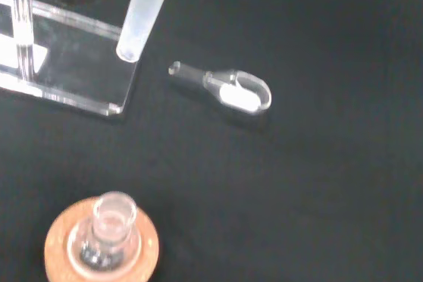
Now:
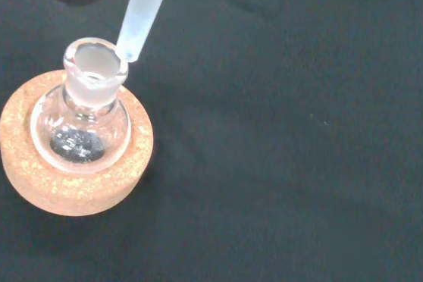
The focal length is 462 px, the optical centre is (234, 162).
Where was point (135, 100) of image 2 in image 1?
[145, 217]
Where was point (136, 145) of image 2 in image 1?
[145, 255]
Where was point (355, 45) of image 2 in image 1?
[332, 148]
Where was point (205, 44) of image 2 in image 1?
[204, 159]
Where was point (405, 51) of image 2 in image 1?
[376, 150]
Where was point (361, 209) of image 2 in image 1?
out of view
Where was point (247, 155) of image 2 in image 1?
[236, 252]
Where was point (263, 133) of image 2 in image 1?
[250, 232]
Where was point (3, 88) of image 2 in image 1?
[48, 210]
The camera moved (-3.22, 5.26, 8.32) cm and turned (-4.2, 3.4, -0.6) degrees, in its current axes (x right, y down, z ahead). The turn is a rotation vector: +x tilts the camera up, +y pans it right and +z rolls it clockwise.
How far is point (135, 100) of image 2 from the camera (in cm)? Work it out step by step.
In image 1: (145, 217)
Lens distortion: small
Without the rotation = (145, 217) rotated by (4.2, -3.4, 0.6) degrees = (116, 182)
Shift in y = 182 - 100 = 82 px
Pixels from centre = 182 - 162 = 20 px
Depth = (focal length · move down - pixels from centre · move ahead) / shift = (462 · 5.26 - 20 · 8.32) / 82 = (2430.12 - 166.4) / 82 = 2263.72 / 82 = 27.6 cm
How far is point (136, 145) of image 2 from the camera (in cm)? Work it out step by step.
In image 1: (145, 255)
Lens distortion: small
Without the rotation = (145, 255) rotated by (4.2, -3.4, 0.6) degrees = (117, 220)
Shift in y = 220 - 145 = 75 px
Pixels from centre = 220 - 162 = 58 px
Depth = (focal length · move down - pixels from centre · move ahead) / shift = (462 · 5.26 - 58 · 8.32) / 75 = (2430.12 - 482.56) / 75 = 1947.56 / 75 = 26.0 cm
